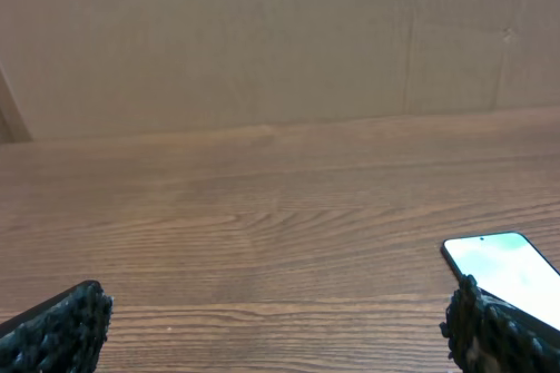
Q1. How far from the camera would you say the phone located at (x=513, y=273) is? Answer in cm.
A1. 29.3 centimeters

Q2. Determine the left-right offset of the phone located at (x=513, y=273) from the fingertips. Answer in cm.
A2. 18.8 centimeters right

